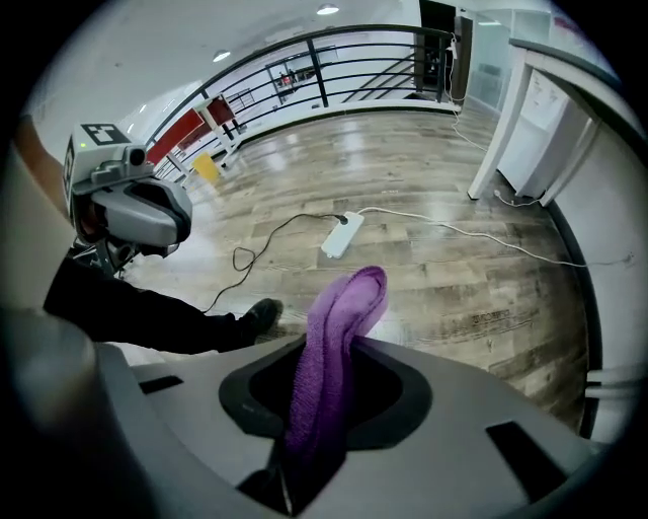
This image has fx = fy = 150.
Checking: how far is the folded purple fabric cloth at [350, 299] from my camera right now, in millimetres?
105 millimetres, roughly.
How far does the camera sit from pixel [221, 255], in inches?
I'd say 31.1 inches.
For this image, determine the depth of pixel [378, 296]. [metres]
It's about 0.102 metres away.
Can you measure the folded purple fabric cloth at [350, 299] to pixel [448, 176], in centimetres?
~101.7 centimetres
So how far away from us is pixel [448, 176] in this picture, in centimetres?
Depth: 67.5 centimetres.
